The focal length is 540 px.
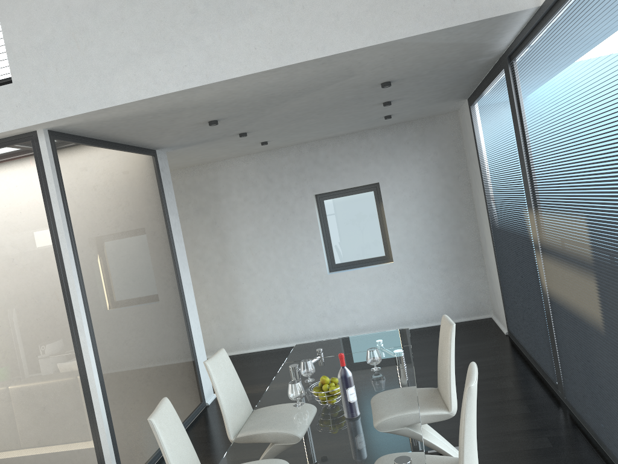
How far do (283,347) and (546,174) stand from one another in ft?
15.5

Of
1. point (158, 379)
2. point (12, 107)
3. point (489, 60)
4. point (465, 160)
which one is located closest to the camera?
point (12, 107)

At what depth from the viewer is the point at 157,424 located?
2.59m

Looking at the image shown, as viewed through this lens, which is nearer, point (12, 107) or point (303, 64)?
point (303, 64)

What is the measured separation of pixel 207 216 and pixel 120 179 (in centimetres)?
284

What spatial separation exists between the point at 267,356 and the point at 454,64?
178 inches

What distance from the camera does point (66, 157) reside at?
3928 millimetres

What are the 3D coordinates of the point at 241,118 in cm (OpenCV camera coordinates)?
(-59, -99, 465)

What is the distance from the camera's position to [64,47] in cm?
349

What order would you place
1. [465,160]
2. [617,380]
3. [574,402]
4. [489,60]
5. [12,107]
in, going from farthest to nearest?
[465,160], [489,60], [574,402], [12,107], [617,380]

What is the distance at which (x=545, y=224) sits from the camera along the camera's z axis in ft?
12.3

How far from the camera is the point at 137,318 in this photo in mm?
4526

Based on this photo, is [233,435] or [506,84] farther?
[506,84]

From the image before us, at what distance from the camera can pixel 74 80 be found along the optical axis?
349cm

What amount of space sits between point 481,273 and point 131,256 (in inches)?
176

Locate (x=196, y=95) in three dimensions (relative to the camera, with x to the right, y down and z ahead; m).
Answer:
(-0.76, -0.91, 3.59)

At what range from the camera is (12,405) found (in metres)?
3.91

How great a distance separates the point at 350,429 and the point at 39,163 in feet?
9.11

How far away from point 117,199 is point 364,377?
262cm

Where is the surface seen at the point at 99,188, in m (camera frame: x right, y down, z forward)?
(-1.68, -0.35, 4.31)

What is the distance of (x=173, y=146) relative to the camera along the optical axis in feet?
17.9

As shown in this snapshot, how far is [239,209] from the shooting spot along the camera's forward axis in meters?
7.41

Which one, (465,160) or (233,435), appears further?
(465,160)
